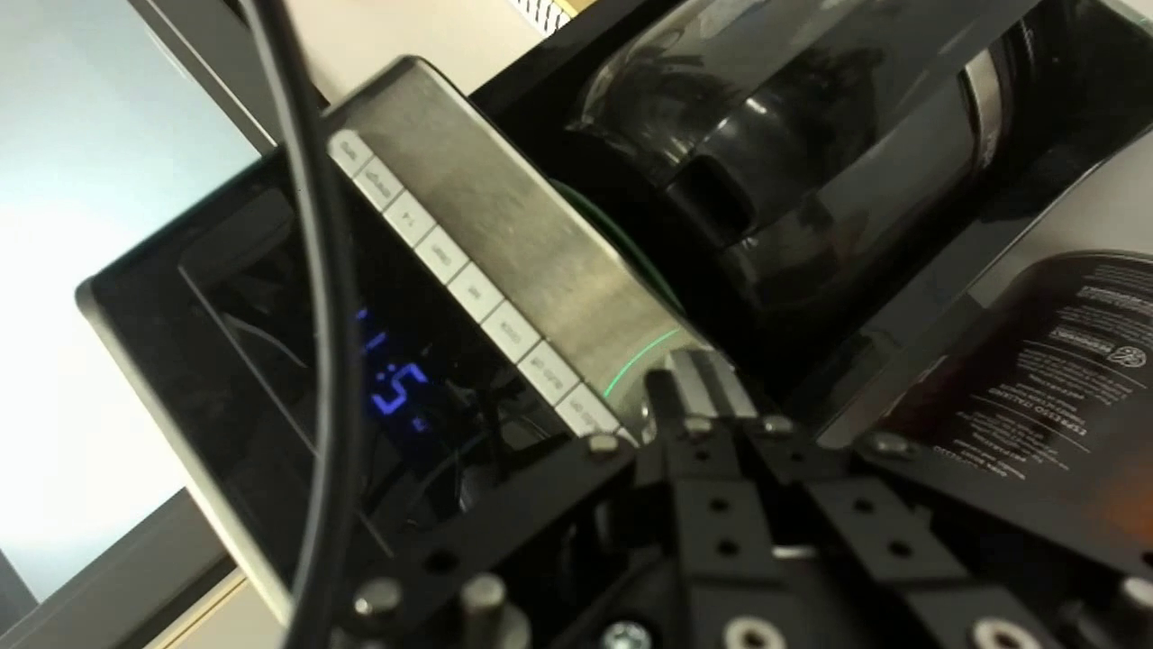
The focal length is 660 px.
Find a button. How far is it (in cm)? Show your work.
Location: (546, 370)
Opposite edges: (528, 352), (566, 392)
Size in the image = sqrt((566 - 528)**2 + (392 - 352)**2) = 55 px
True size ~ 1.5 cm
Depth = focal length * true size / size in the image = 660 * 1.5 / 55 = 18.0 cm
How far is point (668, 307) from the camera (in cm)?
19.1
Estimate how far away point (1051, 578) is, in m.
0.100
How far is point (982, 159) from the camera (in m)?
0.250
